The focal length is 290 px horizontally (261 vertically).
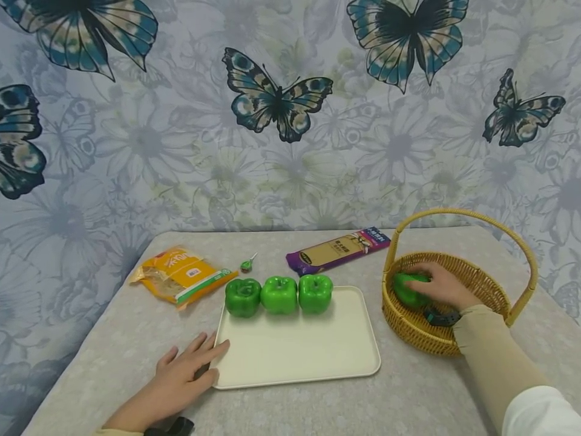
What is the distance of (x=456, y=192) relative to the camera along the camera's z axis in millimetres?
795

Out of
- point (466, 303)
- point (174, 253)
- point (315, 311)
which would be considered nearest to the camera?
point (466, 303)

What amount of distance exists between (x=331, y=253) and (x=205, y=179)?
0.387 meters

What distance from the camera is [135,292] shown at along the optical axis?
690 millimetres

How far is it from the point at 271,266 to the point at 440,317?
405mm

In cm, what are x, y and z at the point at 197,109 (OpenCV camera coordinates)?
(-20.0, -26.6, 67.3)

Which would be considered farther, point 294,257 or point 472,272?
point 294,257

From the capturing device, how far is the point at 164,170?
76.1cm

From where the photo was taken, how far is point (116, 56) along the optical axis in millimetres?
605

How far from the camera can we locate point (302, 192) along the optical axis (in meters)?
0.807

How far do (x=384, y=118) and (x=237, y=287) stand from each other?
1.740 ft

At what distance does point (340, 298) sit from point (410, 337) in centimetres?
16.9

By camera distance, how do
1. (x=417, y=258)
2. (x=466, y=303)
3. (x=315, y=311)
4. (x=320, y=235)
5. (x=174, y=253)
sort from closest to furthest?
(x=466, y=303), (x=315, y=311), (x=417, y=258), (x=174, y=253), (x=320, y=235)

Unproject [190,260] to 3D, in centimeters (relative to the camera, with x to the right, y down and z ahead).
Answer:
(-22.2, 10.9, 70.0)

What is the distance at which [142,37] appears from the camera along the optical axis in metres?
0.587

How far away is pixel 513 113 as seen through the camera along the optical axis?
0.664 metres

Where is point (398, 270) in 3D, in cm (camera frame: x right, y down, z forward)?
(24.7, 13.3, 63.7)

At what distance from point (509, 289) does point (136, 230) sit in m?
0.933

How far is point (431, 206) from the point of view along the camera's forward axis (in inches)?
32.62

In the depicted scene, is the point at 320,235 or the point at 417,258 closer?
the point at 417,258

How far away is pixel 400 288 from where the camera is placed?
0.588 m

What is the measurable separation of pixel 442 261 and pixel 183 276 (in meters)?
0.585

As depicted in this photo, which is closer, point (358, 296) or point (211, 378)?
point (211, 378)
